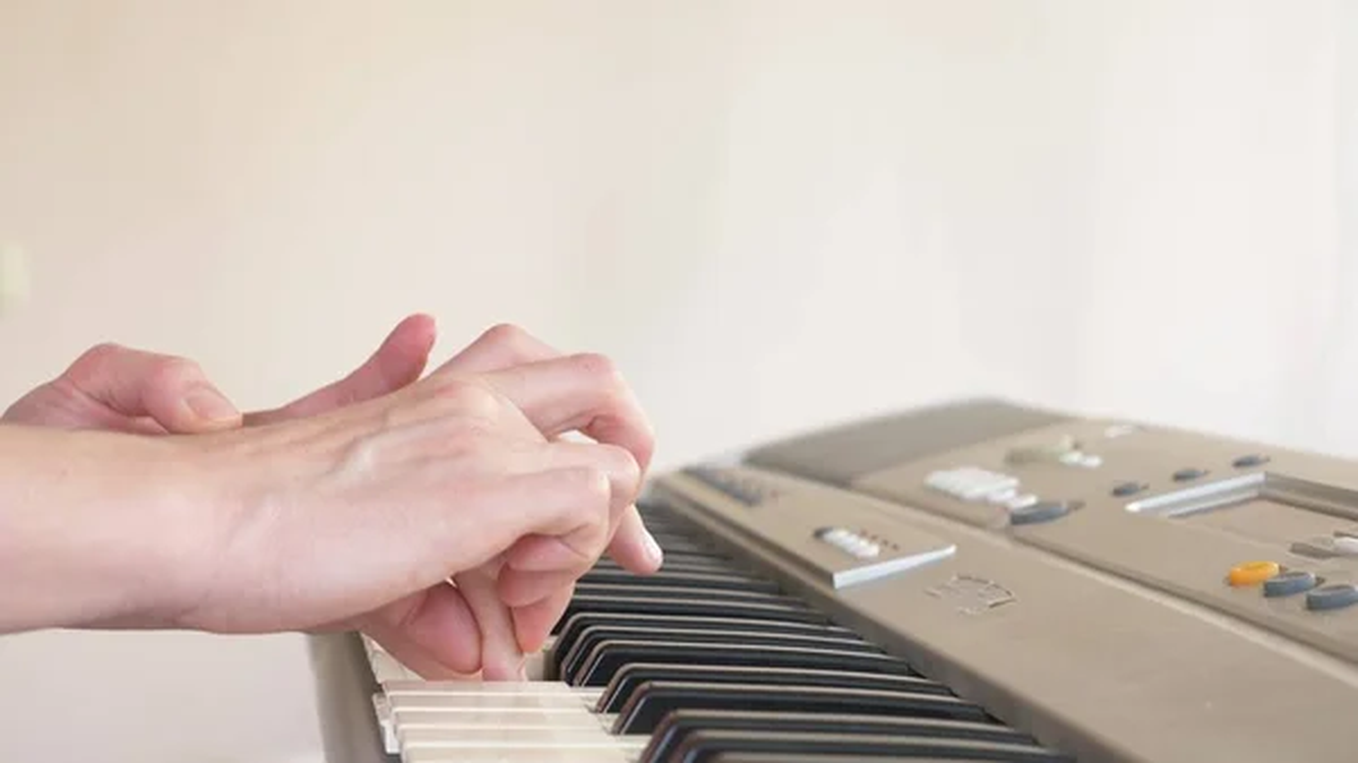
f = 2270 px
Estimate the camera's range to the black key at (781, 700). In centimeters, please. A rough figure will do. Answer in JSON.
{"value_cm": 53}
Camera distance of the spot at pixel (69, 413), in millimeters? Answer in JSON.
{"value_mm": 659}
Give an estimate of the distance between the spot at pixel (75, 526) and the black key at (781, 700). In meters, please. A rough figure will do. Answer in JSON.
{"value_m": 0.17}
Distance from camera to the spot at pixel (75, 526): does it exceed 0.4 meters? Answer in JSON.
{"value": true}
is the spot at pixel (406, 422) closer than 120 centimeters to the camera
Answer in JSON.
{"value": true}
